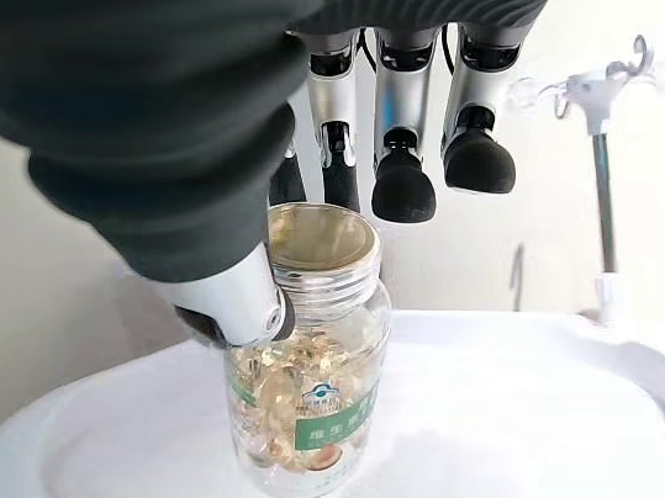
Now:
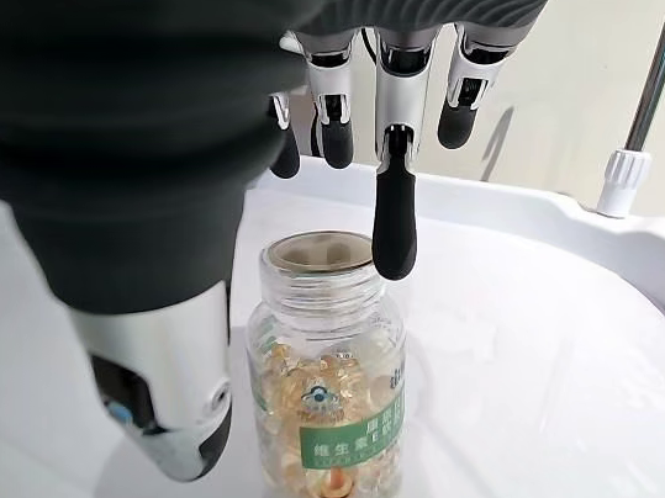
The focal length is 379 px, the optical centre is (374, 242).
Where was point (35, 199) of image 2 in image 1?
on the gripper
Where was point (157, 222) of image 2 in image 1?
on the gripper
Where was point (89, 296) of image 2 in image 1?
on the gripper
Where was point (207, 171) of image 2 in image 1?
on the gripper
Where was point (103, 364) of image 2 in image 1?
on the gripper
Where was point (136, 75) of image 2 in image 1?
on the gripper
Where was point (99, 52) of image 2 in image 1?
on the gripper
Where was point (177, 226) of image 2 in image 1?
on the gripper
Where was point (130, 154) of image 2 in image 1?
on the gripper
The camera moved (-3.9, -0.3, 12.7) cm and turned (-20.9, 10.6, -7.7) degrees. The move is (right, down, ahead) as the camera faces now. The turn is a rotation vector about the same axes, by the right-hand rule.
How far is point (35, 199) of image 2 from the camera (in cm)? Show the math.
In image 1: it moves with the camera, so can't triangulate
Estimated depth ≈ 3.8 cm
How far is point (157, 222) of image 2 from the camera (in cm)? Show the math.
In image 1: it moves with the camera, so can't triangulate
Estimated depth ≈ 4.2 cm
